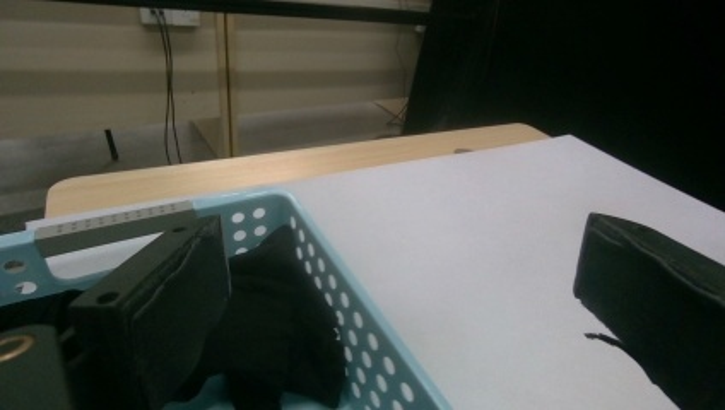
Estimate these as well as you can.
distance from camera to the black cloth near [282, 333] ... 21.9 cm.
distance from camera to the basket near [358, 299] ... 19.7 cm.
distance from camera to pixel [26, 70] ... 105.2 cm.
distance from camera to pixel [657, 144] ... 96.5 cm.
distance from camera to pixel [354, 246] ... 35.6 cm.
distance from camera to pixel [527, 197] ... 49.0 cm.
